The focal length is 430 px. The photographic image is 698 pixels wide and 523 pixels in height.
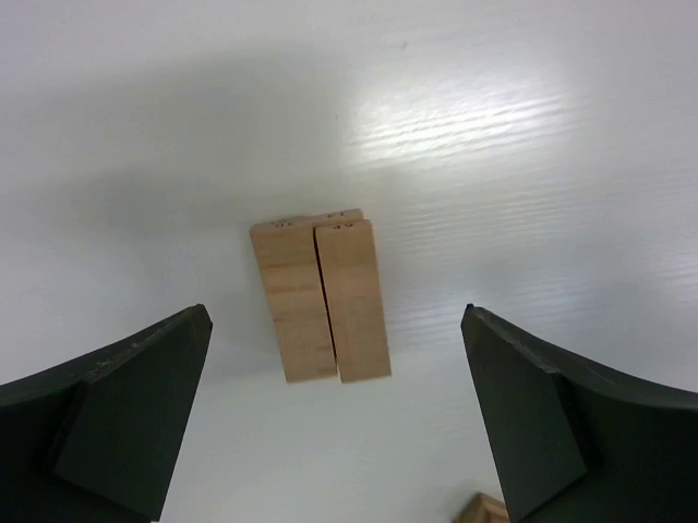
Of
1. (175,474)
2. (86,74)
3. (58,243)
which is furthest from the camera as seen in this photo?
(175,474)

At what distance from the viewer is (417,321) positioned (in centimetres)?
22.7

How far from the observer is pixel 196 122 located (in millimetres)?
190

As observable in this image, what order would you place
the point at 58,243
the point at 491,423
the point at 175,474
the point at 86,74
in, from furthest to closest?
the point at 175,474 > the point at 58,243 > the point at 86,74 > the point at 491,423

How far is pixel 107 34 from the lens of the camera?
0.582ft

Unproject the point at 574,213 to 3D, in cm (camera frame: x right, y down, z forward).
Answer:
(11.1, -2.5, 21.4)

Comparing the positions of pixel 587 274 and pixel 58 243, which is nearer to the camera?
pixel 58 243

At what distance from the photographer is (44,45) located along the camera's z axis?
177 millimetres

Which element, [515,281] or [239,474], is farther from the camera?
[239,474]

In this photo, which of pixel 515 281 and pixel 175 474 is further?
pixel 175 474

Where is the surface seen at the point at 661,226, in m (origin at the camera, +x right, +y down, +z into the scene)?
(0.159, -0.019, 0.219)

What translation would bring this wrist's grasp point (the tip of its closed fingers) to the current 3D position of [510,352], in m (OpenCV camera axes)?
(0.046, 0.004, -0.044)

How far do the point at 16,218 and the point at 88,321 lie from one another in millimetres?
59

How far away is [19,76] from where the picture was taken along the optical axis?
0.591ft

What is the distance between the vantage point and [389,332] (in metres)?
0.228

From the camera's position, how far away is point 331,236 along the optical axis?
19.1 cm

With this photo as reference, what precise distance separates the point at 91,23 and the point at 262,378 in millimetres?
182

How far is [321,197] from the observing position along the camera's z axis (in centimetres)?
20.4

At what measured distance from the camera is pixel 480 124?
198 mm

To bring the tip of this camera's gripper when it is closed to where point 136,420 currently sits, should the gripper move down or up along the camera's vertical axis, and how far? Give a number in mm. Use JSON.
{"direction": "down", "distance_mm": 19}

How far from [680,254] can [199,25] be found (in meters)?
0.261

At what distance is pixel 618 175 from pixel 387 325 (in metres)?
0.137

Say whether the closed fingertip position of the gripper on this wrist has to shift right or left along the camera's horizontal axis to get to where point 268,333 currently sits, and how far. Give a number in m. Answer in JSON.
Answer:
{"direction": "left", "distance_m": 0.037}

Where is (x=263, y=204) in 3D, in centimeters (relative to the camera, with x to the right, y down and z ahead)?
(-4.3, -2.7, 20.3)

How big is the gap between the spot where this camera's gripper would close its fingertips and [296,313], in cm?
5.4

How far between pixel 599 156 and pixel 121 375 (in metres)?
0.218

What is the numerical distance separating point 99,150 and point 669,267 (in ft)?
0.952
